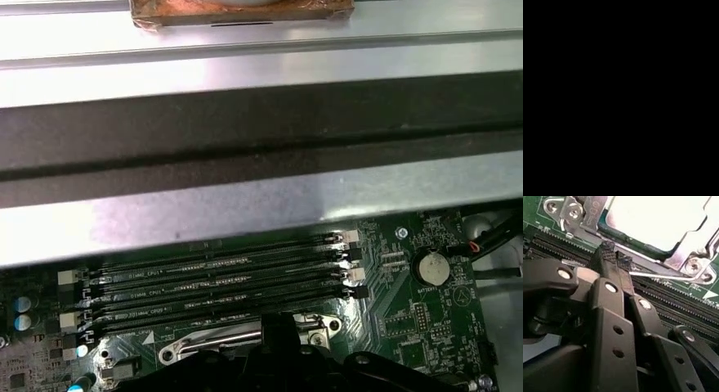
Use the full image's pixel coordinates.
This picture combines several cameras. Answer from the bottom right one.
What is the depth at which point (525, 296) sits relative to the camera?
95mm

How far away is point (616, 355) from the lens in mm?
84

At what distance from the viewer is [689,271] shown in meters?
0.175

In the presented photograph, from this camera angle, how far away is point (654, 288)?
0.612 feet

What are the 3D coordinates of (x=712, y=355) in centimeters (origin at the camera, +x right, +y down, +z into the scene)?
(3.2, 2.2, 11.5)

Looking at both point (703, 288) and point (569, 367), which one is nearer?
point (569, 367)

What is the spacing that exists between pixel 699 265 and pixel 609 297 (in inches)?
3.08

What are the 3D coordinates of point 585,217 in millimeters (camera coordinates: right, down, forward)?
(-18, -40, 159)

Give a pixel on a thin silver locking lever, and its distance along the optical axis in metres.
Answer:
[671,276], 0.181 metres

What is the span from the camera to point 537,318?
10.7 centimetres

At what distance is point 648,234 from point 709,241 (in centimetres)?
3.1

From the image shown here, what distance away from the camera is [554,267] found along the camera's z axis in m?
0.111

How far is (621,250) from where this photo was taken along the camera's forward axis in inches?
6.82

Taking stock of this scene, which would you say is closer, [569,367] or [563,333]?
[569,367]

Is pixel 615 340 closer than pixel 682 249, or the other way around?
pixel 615 340

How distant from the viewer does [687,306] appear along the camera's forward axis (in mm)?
194

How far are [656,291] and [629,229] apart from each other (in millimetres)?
44

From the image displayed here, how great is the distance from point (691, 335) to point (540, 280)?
62mm
